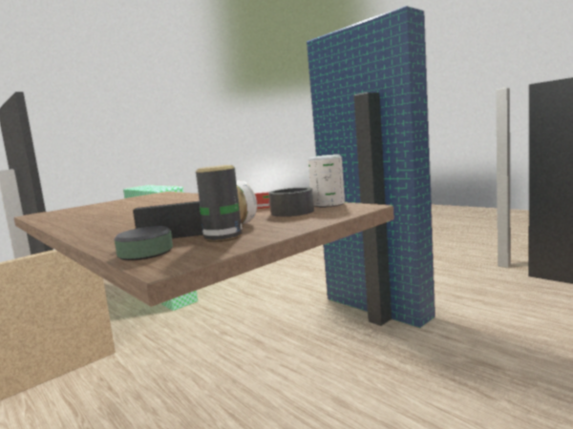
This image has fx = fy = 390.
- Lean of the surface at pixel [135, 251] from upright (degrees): 0
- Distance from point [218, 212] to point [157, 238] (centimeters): 10
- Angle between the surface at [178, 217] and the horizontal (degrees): 90
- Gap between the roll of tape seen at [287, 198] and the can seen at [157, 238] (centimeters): 25
